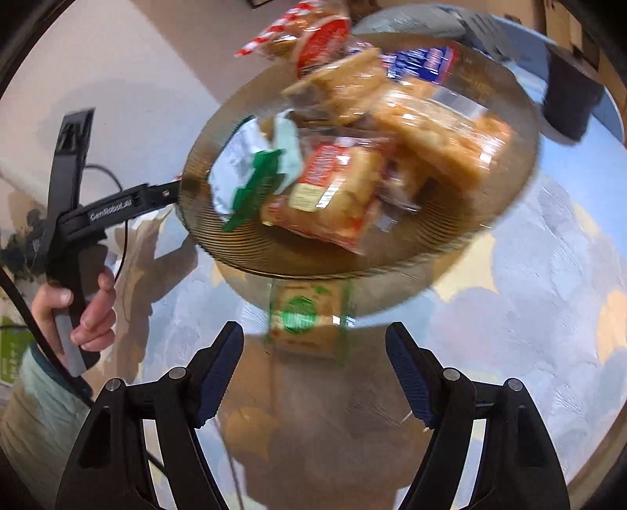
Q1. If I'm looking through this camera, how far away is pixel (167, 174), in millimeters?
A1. 328 mm

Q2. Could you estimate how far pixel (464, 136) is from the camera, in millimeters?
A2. 89 mm

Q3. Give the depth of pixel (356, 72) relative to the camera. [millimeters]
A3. 109 mm

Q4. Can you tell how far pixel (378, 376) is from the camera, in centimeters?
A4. 12.8 cm

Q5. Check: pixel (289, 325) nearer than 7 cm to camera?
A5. no

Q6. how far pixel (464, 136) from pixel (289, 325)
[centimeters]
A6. 14.4 cm

